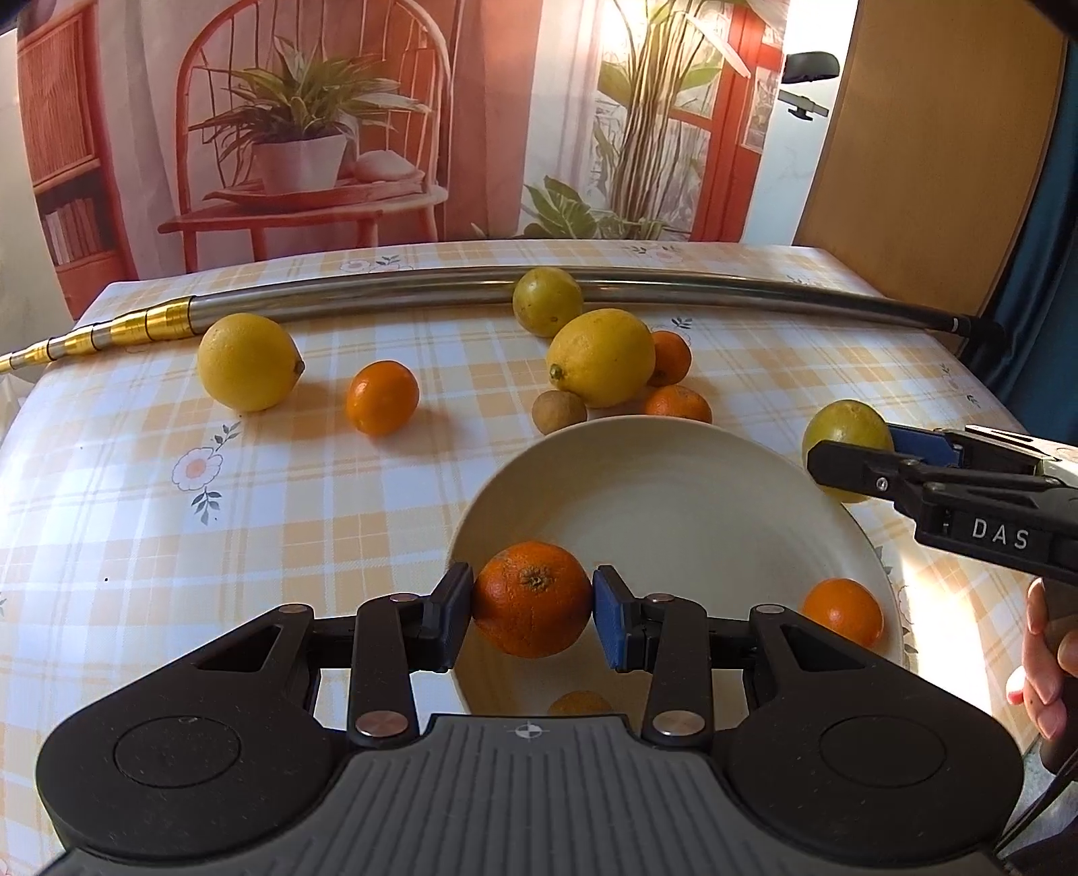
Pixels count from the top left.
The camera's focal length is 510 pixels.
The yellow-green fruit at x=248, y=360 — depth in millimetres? 232 millimeters, roughly.
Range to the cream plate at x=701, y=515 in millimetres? The cream plate at x=701, y=515 sits about 235 millimeters away.
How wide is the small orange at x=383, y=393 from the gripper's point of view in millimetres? Around 40 millimeters across.
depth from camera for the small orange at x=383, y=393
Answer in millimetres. About 242 millimeters.
